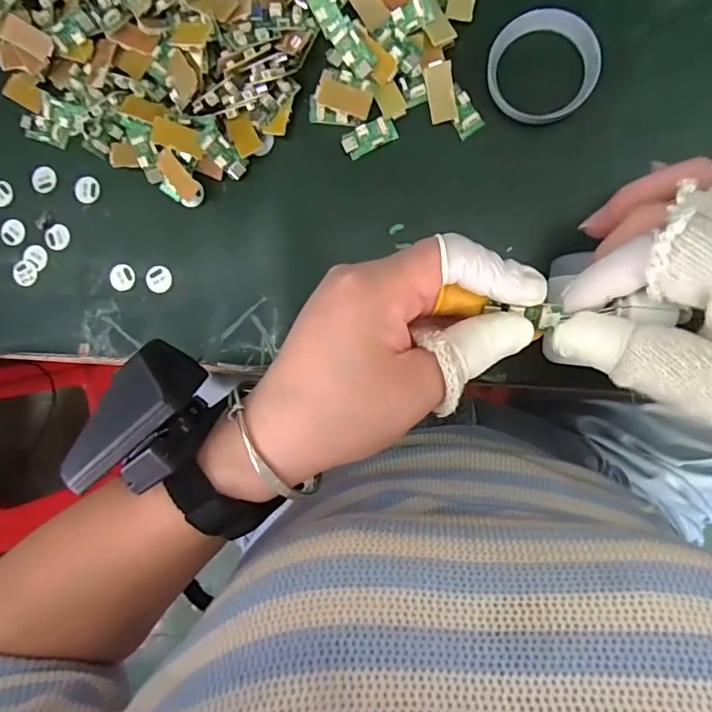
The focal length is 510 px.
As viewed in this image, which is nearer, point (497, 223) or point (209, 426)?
point (209, 426)

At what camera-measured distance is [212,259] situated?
325mm

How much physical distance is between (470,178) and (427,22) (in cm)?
9.2

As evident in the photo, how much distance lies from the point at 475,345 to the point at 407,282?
0.041 meters

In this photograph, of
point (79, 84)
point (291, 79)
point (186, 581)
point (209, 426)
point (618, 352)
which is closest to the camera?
point (618, 352)

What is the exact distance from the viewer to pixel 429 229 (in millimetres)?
308

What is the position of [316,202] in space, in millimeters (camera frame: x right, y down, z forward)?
(-24, -94, 314)

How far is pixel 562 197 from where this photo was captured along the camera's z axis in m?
0.294

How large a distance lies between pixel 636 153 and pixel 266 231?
0.218m

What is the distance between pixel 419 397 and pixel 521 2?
24.7cm

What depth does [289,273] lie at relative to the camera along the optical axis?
0.317m

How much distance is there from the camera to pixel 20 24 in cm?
32.1

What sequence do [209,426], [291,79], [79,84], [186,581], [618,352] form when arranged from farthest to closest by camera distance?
[79,84], [291,79], [186,581], [209,426], [618,352]

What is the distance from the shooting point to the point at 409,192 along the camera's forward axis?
12.20 inches

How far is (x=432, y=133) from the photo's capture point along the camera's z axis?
0.998 feet

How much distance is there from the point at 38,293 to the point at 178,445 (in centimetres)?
21.7

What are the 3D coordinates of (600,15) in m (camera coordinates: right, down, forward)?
(0.137, -0.190, 0.286)

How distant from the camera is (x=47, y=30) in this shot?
320 millimetres

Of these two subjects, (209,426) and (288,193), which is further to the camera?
(288,193)

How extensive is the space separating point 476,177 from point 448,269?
5.18 inches

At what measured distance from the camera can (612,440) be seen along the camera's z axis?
443 mm

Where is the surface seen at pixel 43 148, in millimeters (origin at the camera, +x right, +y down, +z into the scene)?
(-211, -141, 346)

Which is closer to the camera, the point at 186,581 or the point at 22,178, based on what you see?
the point at 186,581
